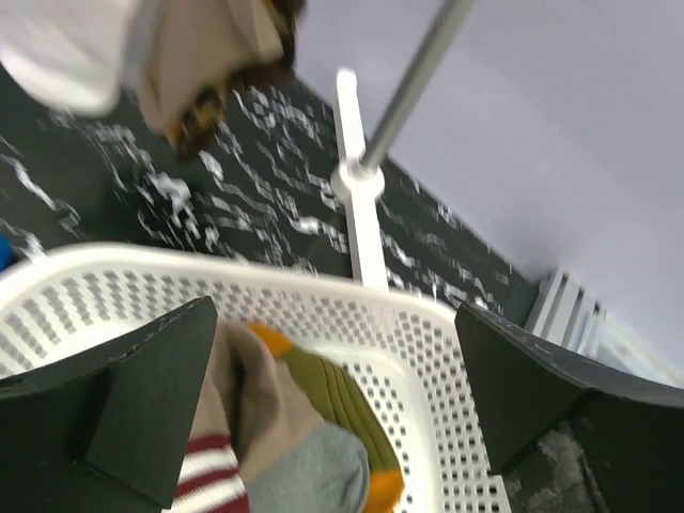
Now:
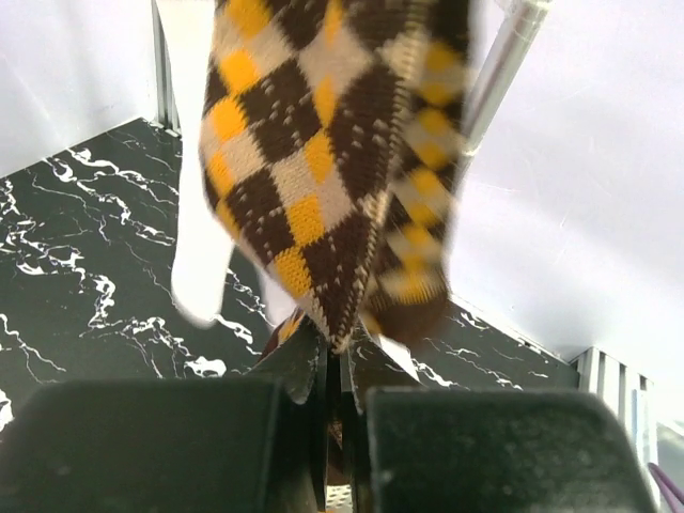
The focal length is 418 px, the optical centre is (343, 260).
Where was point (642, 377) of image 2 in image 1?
[597, 305]
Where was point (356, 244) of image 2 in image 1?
moved
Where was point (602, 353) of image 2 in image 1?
[565, 277]
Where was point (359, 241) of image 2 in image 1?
moved
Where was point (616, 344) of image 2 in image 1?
[580, 269]
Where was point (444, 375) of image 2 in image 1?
[407, 250]
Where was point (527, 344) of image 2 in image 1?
[496, 254]
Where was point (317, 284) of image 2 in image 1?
moved
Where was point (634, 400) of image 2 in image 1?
[584, 321]
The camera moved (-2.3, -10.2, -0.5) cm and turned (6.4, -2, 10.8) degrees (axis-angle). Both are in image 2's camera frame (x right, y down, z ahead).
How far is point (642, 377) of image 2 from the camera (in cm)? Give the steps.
In image 1: (597, 305)
Lens distortion: small
Corrected for the turn = (597, 305) rotated by (-6.4, 2, -10.8) degrees = (629, 302)
Shift in y = 302 - 377 = -75 px
Pixels from centre = 302 - 260 = 42 px
Depth = (focal length * move down - pixels from centre * move ahead) / shift = (418 * (-10.2) - 42 * (-0.5)) / (-75) = (-4263.6 - (-21)) / (-75) = -4242.6 / (-75) = 56.6 cm
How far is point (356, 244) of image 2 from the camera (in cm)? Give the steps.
In image 1: it moved, so can't triangulate
Depth ~ 8.9 cm
